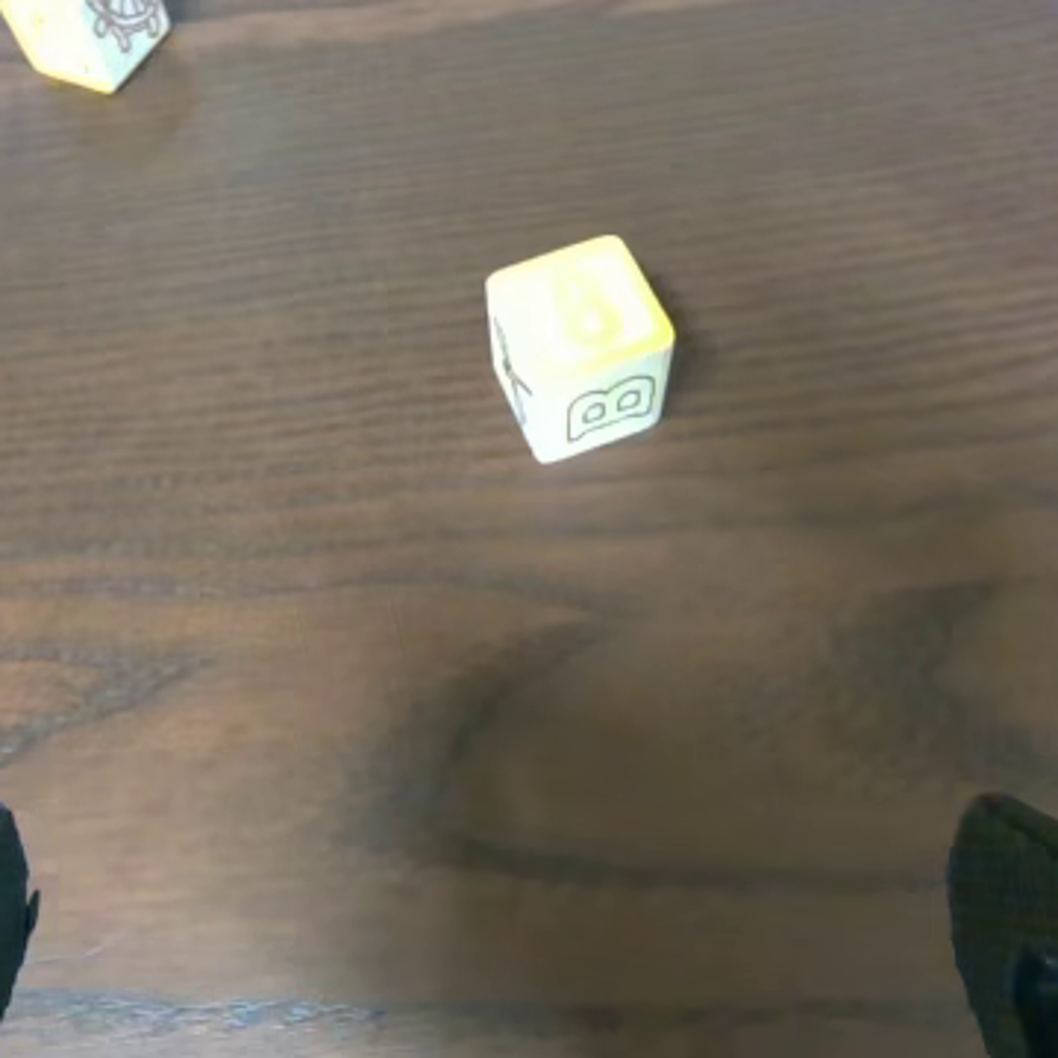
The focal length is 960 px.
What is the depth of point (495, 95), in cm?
25.9
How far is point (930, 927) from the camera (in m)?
0.163
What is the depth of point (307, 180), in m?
0.250
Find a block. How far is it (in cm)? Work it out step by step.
Location: (583, 336)
Opposite edges: (552, 252), (614, 439)
Size in pixels = √((614 - 552)² + (439 - 252)²) = 197 px
Real size ≈ 4.1 cm
Distance from the camera = focal length · real size / size in pixels = 960 · 4.1 / 197 = 20.0 cm
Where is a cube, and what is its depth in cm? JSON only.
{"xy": [86, 45], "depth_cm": 25.8}
